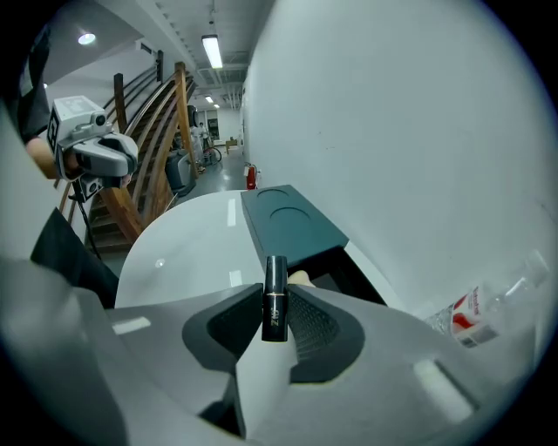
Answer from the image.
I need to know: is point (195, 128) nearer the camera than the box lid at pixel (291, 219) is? no
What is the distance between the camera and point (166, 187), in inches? That's 62.1in.
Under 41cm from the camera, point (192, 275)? yes
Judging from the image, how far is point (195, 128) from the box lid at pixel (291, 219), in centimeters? It comes to 364.1cm.
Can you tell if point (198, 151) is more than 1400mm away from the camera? yes
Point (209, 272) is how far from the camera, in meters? Looks like 0.236m.
